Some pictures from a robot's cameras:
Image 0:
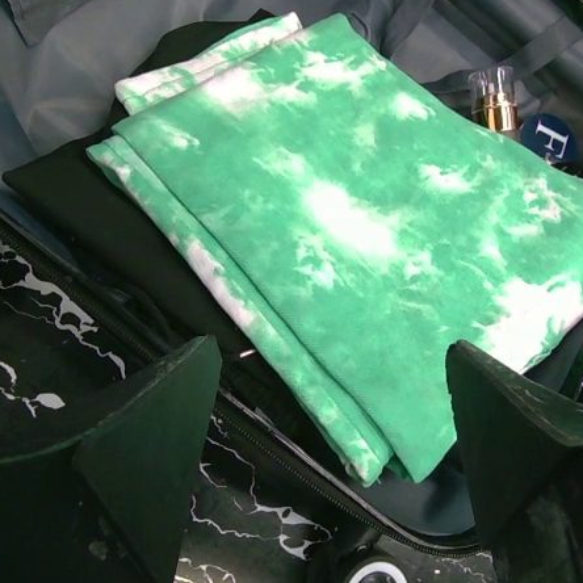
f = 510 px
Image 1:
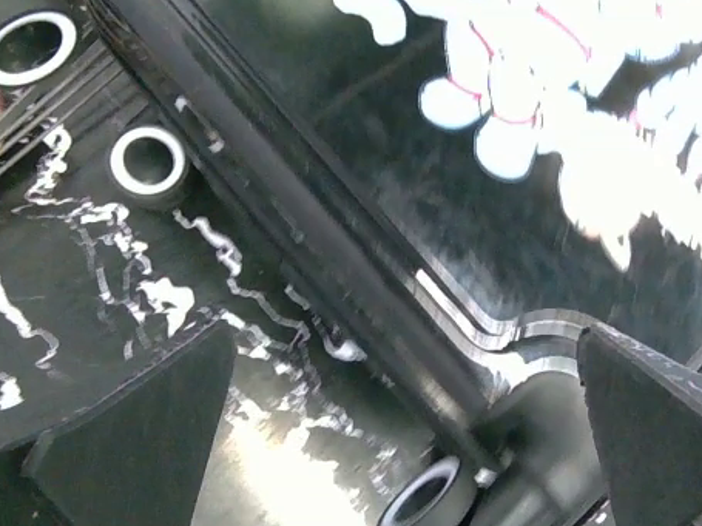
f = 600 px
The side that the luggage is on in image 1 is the right.
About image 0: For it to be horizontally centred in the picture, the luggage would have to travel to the right.
